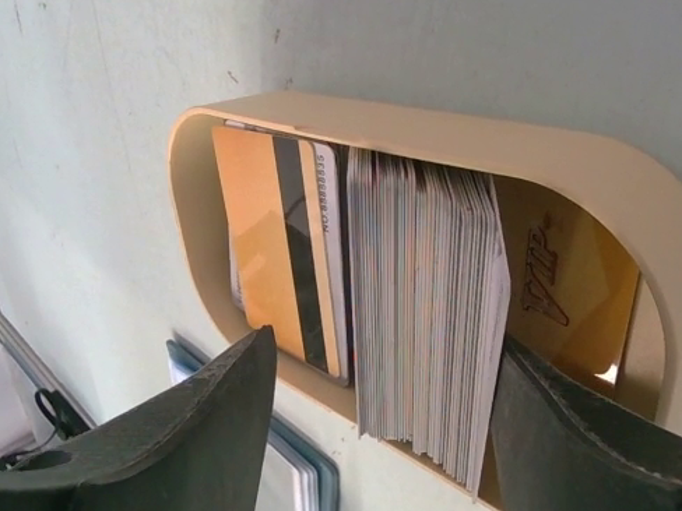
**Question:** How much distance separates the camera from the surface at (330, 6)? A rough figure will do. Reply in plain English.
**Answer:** The surface at (330, 6) sits 20 cm from the camera.

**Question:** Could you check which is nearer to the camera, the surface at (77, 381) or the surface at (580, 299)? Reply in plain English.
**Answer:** Of the surface at (77, 381) and the surface at (580, 299), the one in front from the camera's view is the surface at (580, 299).

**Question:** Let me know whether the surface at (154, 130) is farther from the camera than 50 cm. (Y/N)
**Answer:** N

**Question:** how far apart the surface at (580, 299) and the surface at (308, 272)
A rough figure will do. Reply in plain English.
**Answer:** The estimated distance from the surface at (308, 272) to the surface at (580, 299) is 9 cm.

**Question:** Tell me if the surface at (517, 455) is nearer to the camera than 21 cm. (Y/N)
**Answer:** Y

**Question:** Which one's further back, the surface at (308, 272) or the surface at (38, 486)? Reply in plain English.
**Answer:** From the camera's viewpoint, the farther of the surface at (308, 272) and the surface at (38, 486) is the surface at (308, 272).

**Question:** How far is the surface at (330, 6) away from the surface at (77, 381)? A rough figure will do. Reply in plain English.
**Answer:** distance from the surface at (330, 6) to the surface at (77, 381) is roughly 58 cm

